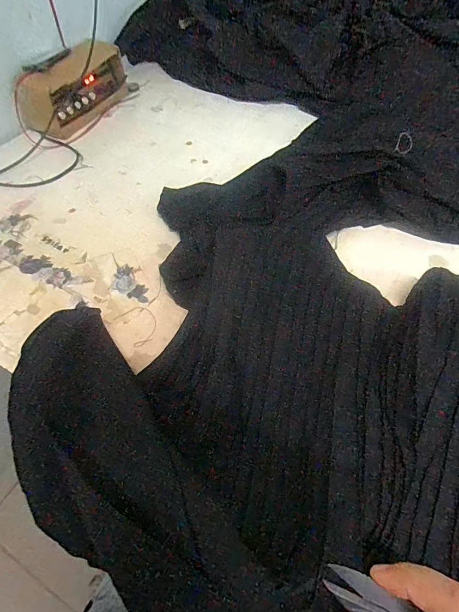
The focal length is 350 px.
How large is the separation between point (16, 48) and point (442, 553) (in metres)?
0.811

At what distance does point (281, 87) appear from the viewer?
0.644 metres

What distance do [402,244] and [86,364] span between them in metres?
0.394

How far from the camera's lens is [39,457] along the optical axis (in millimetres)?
282

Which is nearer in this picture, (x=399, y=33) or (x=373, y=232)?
(x=373, y=232)

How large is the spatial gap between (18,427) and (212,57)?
73.0cm

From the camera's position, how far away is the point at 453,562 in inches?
9.84

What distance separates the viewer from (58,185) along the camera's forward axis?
1.674 ft

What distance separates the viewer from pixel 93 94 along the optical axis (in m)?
0.603

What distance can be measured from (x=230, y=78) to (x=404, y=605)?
788 millimetres

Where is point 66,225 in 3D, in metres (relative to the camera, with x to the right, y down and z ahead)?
(-0.219, -0.108, 0.472)

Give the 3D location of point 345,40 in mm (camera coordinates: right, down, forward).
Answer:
(191, -435, 579)

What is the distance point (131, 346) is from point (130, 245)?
0.147 m

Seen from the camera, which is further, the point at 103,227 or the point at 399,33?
the point at 399,33

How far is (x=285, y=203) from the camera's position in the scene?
42.4 cm

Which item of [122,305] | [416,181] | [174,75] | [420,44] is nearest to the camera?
[122,305]

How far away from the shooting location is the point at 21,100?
0.534 metres

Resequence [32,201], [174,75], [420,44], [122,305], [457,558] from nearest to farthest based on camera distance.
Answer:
1. [457,558]
2. [122,305]
3. [32,201]
4. [420,44]
5. [174,75]

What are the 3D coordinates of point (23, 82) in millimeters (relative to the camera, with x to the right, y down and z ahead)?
(-305, -331, 522)

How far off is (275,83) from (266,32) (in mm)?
90

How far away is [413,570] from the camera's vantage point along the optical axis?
150 mm

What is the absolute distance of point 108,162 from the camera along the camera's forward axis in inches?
21.20

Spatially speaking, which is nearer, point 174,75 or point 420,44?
point 420,44
